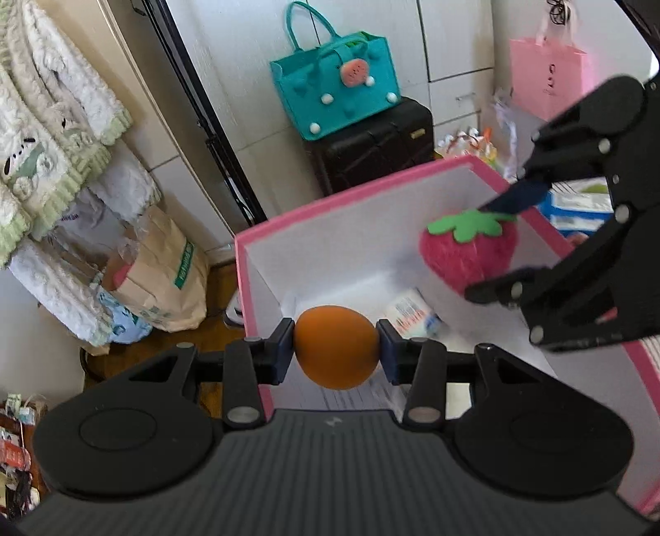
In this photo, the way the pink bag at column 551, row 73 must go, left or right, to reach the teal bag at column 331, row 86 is left.
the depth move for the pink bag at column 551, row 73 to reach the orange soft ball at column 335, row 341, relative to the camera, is closer
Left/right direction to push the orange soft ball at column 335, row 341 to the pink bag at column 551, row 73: right.
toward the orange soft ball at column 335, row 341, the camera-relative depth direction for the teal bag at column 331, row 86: closer
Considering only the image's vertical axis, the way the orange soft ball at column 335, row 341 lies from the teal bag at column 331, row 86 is down.
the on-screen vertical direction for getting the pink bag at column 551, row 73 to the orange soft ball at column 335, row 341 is down
